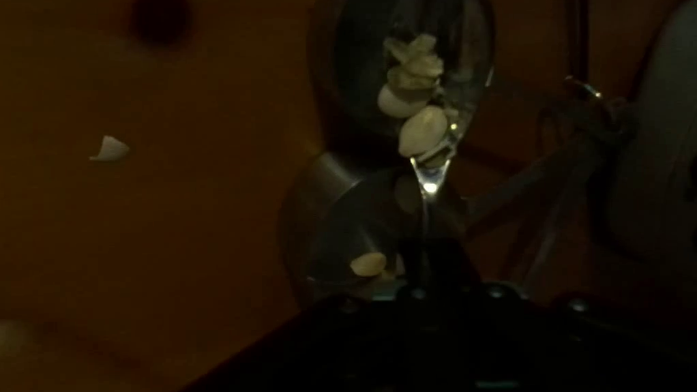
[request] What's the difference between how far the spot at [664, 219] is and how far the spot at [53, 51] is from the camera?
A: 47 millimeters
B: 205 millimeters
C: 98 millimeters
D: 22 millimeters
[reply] C: 98 millimeters
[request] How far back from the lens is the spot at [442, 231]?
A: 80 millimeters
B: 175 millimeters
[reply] B: 175 millimeters
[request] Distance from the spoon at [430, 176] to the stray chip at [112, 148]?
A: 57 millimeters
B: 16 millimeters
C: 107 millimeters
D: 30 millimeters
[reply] C: 107 millimeters
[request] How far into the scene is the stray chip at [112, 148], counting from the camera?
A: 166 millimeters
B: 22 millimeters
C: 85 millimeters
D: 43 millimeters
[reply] A: 166 millimeters
